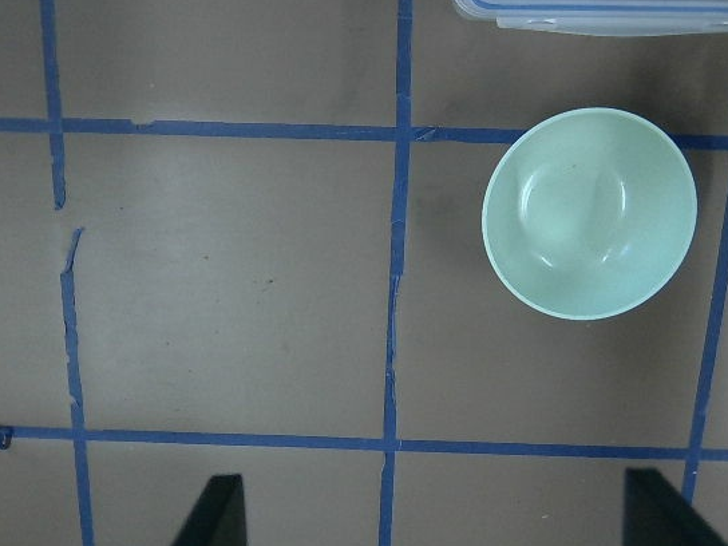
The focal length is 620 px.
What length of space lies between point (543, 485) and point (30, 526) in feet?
1.37

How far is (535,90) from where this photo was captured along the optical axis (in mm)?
423

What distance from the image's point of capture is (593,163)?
0.43m

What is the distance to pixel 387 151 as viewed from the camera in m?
0.44

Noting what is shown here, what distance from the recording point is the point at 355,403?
1.584 ft

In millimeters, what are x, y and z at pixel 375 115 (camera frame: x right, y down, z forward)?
(8, -110, 432)

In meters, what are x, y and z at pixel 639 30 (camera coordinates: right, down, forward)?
(0.171, -0.151, 0.378)

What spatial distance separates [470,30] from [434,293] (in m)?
0.19

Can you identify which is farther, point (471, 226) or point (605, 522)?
point (605, 522)

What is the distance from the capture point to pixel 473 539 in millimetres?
506

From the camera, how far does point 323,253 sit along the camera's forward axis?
456 mm

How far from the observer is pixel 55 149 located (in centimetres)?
44.7

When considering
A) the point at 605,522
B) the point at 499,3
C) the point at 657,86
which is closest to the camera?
the point at 499,3

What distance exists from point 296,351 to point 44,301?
19.2cm

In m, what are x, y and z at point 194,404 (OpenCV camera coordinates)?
(-0.131, 0.102, 0.488)

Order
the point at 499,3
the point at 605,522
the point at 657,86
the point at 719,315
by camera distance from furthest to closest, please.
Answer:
the point at 605,522 > the point at 719,315 > the point at 657,86 > the point at 499,3

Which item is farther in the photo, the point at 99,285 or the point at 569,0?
the point at 99,285

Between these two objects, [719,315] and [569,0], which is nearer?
[569,0]

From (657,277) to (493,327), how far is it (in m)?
0.12

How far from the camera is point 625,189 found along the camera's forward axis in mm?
425

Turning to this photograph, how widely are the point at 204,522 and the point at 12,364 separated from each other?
17.07 inches

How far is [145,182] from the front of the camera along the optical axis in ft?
1.48

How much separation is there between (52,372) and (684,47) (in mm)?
517
